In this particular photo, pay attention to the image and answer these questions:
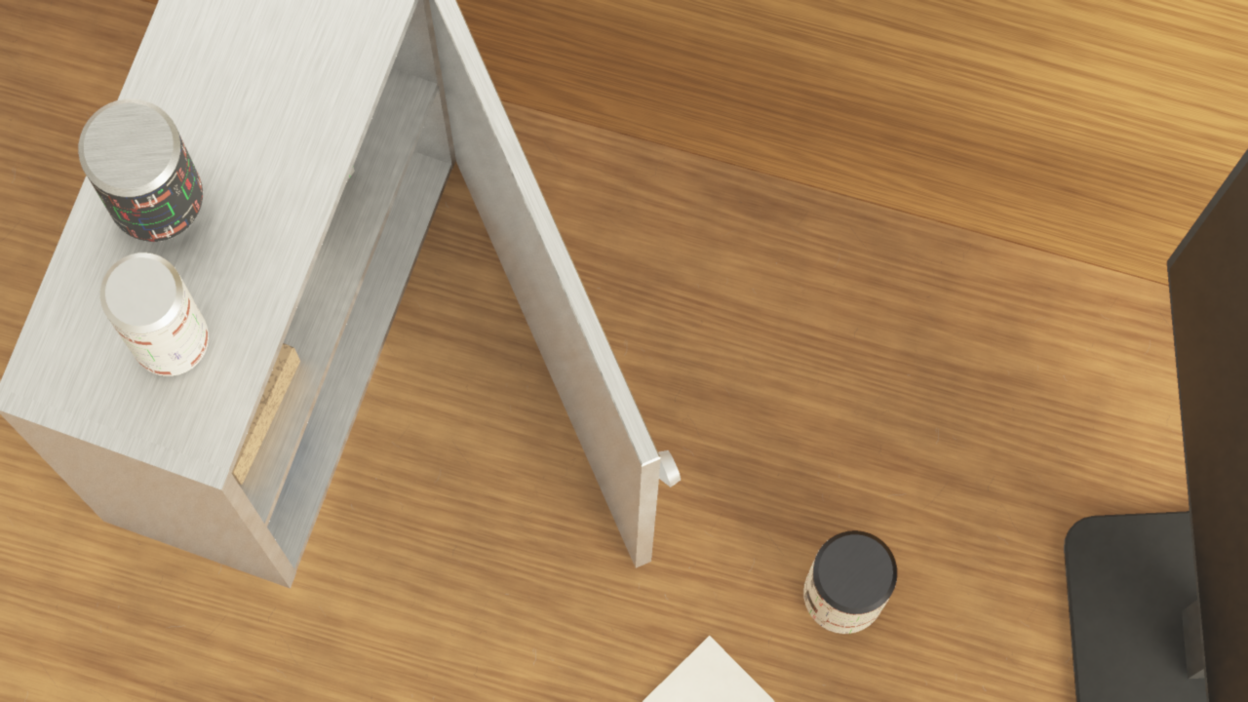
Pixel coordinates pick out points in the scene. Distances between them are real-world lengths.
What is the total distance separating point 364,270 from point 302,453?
0.816 feet

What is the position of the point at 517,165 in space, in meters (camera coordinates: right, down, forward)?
(-0.073, -0.128, 2.086)

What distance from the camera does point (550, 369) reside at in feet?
8.16

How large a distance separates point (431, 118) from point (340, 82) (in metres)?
0.33

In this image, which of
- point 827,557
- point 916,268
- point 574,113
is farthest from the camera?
point 574,113

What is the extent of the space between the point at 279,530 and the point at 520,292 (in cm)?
27.7

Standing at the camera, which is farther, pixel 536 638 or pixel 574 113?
pixel 574 113

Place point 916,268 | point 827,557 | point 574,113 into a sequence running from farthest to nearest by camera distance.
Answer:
point 574,113, point 916,268, point 827,557

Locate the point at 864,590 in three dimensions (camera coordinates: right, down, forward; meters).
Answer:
(0.187, 0.186, 2.355)

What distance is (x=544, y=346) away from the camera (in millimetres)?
2447

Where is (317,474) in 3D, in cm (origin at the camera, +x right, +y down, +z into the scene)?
(-25.1, 10.1, 248.2)

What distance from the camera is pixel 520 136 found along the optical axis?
256.2 centimetres

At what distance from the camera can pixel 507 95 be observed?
300.4 centimetres

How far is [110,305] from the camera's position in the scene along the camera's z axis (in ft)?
6.31

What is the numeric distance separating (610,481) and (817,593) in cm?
18.4

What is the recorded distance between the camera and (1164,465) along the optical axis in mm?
2503

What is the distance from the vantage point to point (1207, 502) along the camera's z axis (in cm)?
229.5

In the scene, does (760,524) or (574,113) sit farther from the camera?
(574,113)

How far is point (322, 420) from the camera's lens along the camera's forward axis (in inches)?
98.13

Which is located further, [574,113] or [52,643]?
[574,113]

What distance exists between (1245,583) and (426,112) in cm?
70.9

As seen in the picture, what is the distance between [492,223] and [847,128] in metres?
0.48

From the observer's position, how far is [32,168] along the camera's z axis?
2.55m
